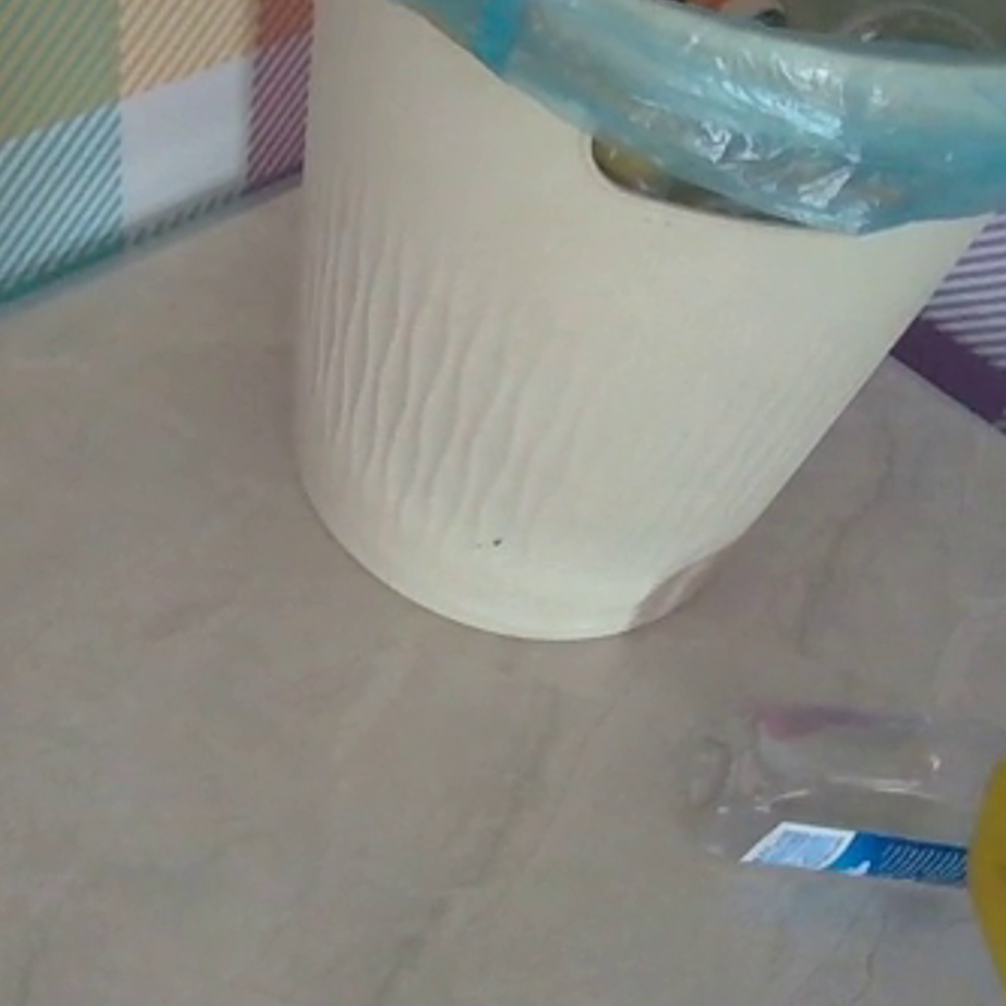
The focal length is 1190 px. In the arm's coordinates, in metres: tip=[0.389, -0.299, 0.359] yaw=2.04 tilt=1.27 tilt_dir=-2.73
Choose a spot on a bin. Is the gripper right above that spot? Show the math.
Bin: pixel (545, 373)
Where the gripper would land: below the image
Offset right in the image ~ 0.075 m
Offset up in the image ~ 0.231 m
Image right, in the arm's axes = (cos(yaw), sin(yaw)) = (cos(2.04), sin(2.04)) = (-0.452, 0.892)
Image up, in the arm's axes = (-sin(yaw), cos(yaw)) = (-0.892, -0.452)
Move = offset right * image right + offset up * image up = 0.075 * (-0.452, 0.892) + 0.231 * (-0.892, -0.452) = (-0.240, -0.038) m
New position = tip + move = (0.389, -0.299) + (-0.240, -0.038) = (0.149, -0.337) m
Length of the move = sqrt((-0.240)**2 + (-0.038)**2) = 0.243 m
Lined up (within 0.02 m)? 0.243 >= 0.02, so no
